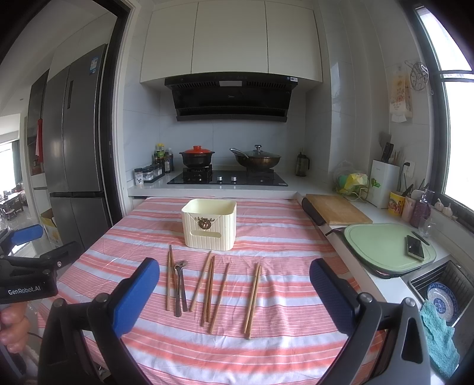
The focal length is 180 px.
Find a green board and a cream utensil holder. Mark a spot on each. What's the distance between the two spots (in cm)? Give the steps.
Green board: pixel (379, 243), depth: about 43.2 cm
Cream utensil holder: pixel (209, 221), depth: about 52.3 cm
Offset across the image: about 53.7 cm
Depth offset = 52.3 - 43.2 = 9.1 cm
Distance = sqrt(offset across the image^2 + depth offset^2) = sqrt(53.7^2 + 9.1^2) = 54.5 cm
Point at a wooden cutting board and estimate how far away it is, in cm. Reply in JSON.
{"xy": [336, 210], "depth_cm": 67.2}
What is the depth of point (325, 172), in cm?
106.2
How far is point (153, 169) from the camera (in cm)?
116.9
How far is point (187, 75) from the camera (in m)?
0.938
